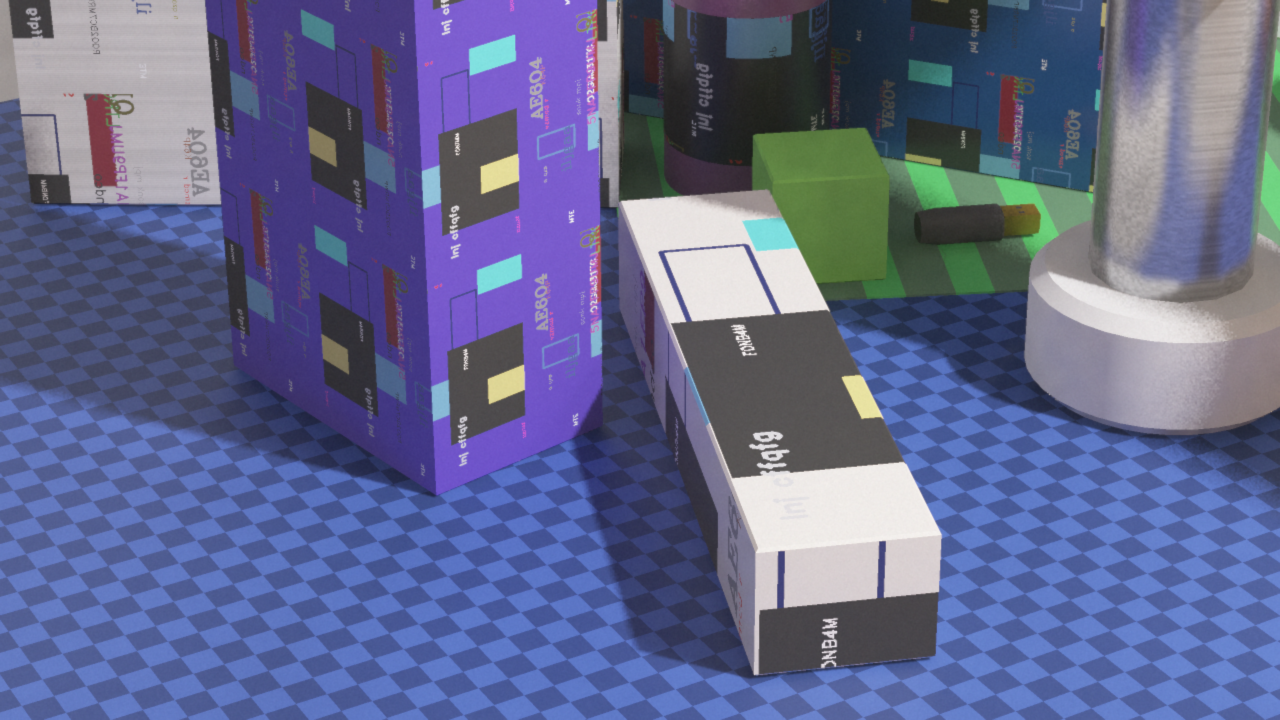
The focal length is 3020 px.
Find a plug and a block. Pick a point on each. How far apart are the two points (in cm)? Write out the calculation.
Plug: pixel (975, 223), depth: about 93.7 cm
Block: pixel (829, 199), depth: about 90.5 cm
Difference across the image: about 4.8 cm
Depth difference = 93.7 - 90.5 = 3.2 cm
Distance = sqrt(difference across the image^2 + depth difference^2) = sqrt(4.8^2 + 3.2^2) = 5.8 cm
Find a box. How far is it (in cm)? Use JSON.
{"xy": [776, 437], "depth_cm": 76.3}
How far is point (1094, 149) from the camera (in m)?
0.967
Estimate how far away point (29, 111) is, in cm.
95.7
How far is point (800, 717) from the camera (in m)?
0.720
